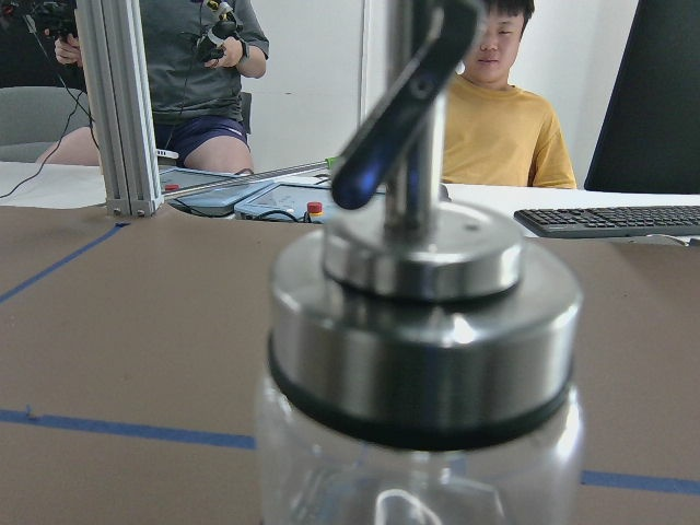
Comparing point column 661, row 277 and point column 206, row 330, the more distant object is point column 661, row 277.
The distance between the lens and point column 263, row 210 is 964 mm.
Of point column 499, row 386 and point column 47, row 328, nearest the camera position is point column 499, row 386.
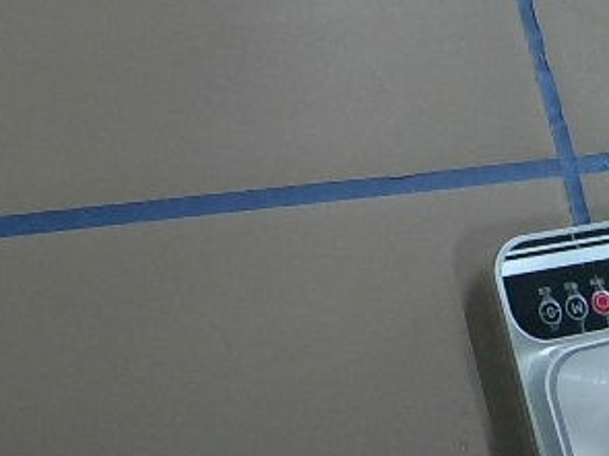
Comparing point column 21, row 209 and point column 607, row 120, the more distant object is point column 607, row 120.
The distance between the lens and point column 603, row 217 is 529 mm.
